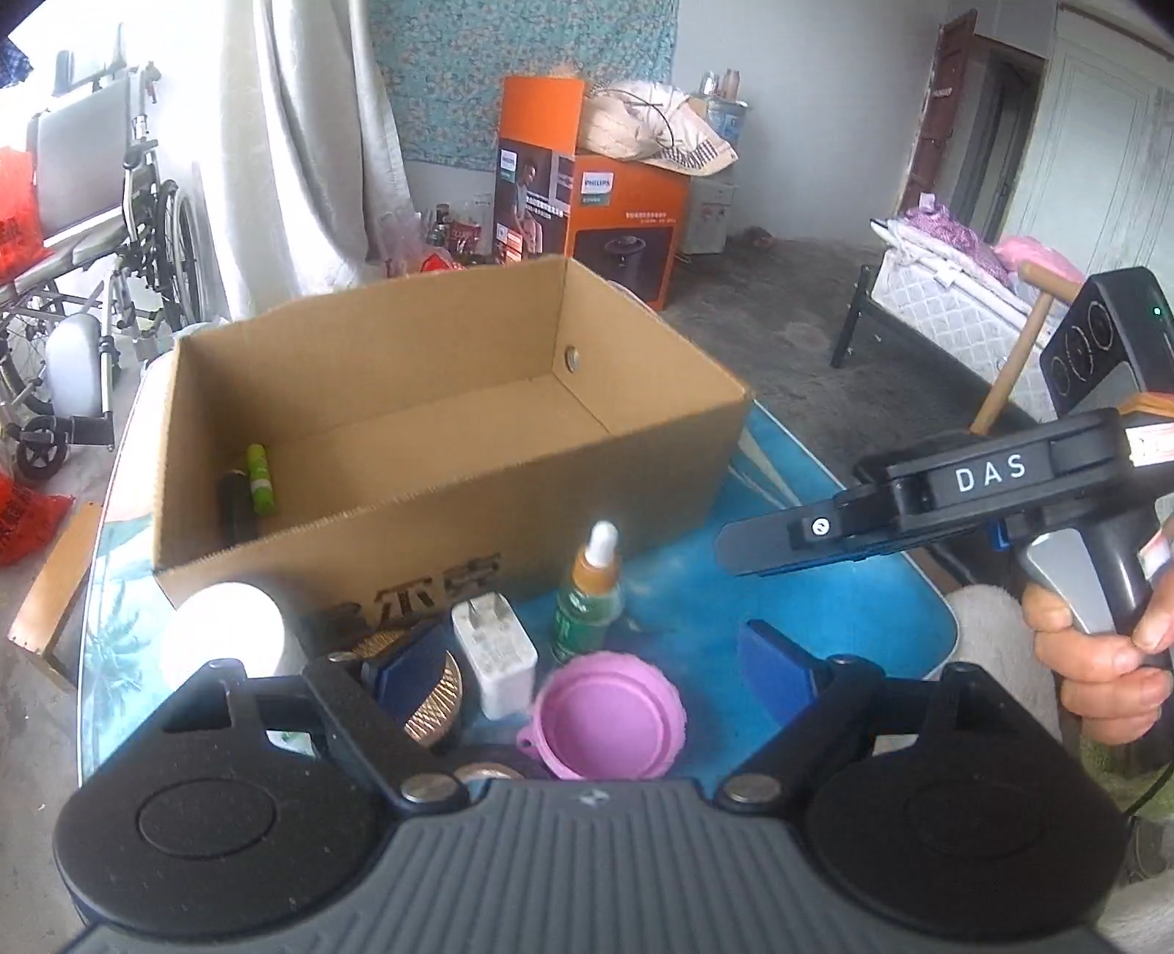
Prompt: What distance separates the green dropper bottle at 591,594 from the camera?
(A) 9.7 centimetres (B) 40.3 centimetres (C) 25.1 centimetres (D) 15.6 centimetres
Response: (C)

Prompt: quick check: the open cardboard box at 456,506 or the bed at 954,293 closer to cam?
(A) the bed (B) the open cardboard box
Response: (B)

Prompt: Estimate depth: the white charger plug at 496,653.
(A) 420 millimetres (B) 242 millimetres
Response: (B)

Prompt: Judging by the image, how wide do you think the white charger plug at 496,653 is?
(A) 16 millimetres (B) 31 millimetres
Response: (B)

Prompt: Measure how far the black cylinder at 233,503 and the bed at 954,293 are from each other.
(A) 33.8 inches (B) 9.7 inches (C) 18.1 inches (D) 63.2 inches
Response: (D)

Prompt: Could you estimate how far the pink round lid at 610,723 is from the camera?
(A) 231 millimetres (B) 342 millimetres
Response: (A)

